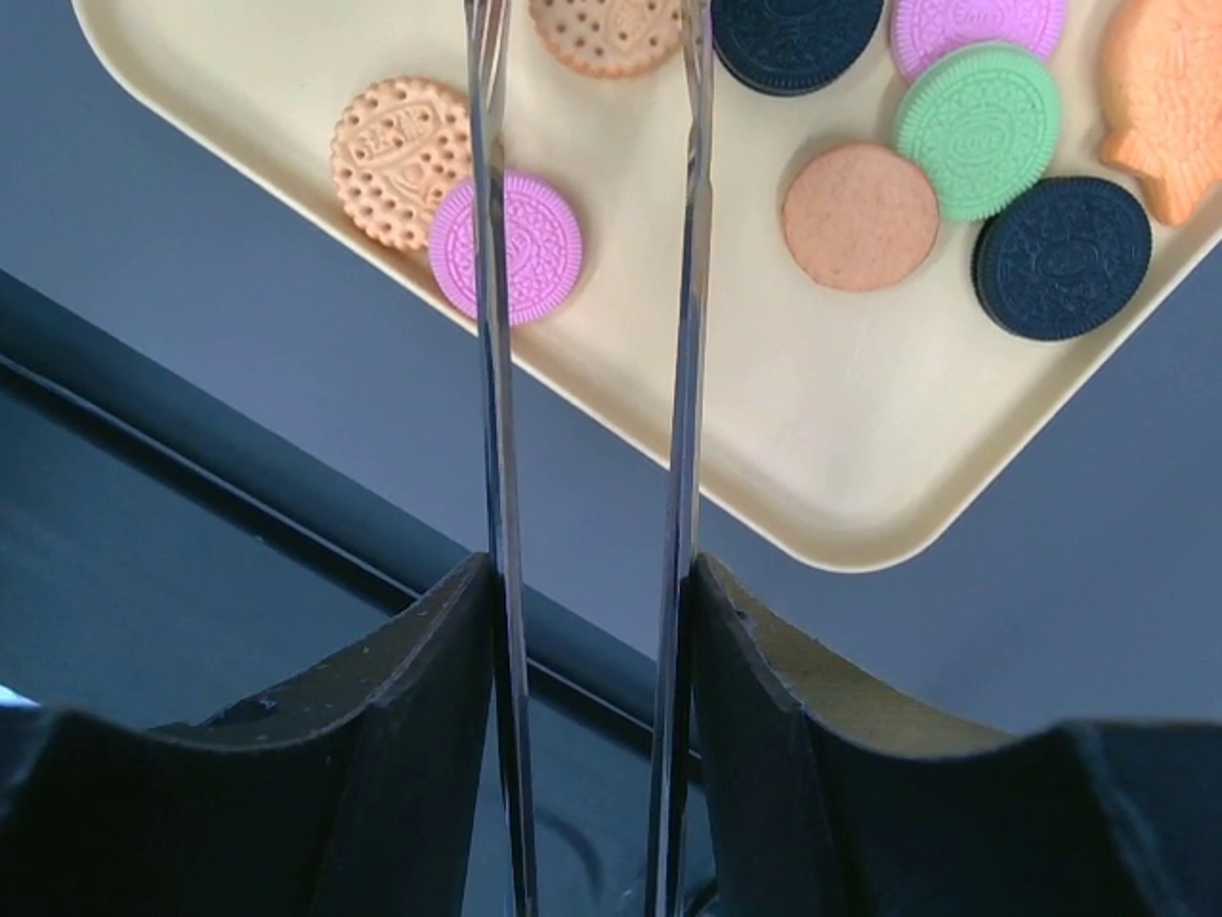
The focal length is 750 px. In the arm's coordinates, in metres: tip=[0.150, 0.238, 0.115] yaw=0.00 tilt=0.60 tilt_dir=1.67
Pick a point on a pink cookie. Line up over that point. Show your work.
Pink cookie: at (930, 29)
Where the gripper would land: (618, 437)
Offset right in the image: about 0.084 m
Offset up in the image: about 0.119 m
Image right, in the arm's axes = (cos(yaw), sin(yaw)) = (cos(0.00), sin(0.00)) = (1.000, 0.000)
Image up, in the arm's axes = (-sin(yaw), cos(yaw)) = (0.000, 1.000)
Move = offset right * image right + offset up * image up = 0.084 * (1.000, 0.000) + 0.119 * (0.000, 1.000) = (0.084, 0.119) m
Goal = tip + move = (0.150, 0.238) + (0.084, 0.119) = (0.234, 0.357) m
Distance to move = sqrt(0.084^2 + 0.119^2) = 0.146 m
Already lined up (within 0.02 m)? 0.146 >= 0.02, so no
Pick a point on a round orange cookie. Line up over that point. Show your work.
Round orange cookie: at (860, 214)
Where the gripper would land: (618, 437)
Offset right in the image: about 0.069 m
Offset up in the image: about 0.071 m
Image right, in the arm's axes = (cos(yaw), sin(yaw)) = (cos(0.00), sin(0.00)) = (1.000, 0.000)
Image up, in the arm's axes = (-sin(yaw), cos(yaw)) = (0.000, 1.000)
Move = offset right * image right + offset up * image up = 0.069 * (1.000, 0.000) + 0.071 * (0.000, 1.000) = (0.069, 0.071) m
Goal = tip + move = (0.150, 0.238) + (0.069, 0.071) = (0.219, 0.309) m
Distance to move = sqrt(0.069^2 + 0.071^2) = 0.099 m
Already lined up (within 0.02 m)? 0.099 >= 0.02, so no
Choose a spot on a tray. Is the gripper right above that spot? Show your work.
Tray: at (863, 415)
Where the gripper would land: (618, 437)
Offset right in the image: about 0.080 m
Offset up in the image: about 0.010 m
Image right, in the arm's axes = (cos(yaw), sin(yaw)) = (cos(0.00), sin(0.00)) = (1.000, 0.000)
Image up, in the arm's axes = (-sin(yaw), cos(yaw)) = (0.000, 1.000)
Move = offset right * image right + offset up * image up = 0.080 * (1.000, 0.000) + 0.010 * (0.000, 1.000) = (0.080, 0.010) m
Goal = tip + move = (0.150, 0.238) + (0.080, 0.010) = (0.230, 0.248) m
Distance to move = sqrt(0.080^2 + 0.010^2) = 0.081 m
Lined up (within 0.02 m)? 0.081 >= 0.02, so no
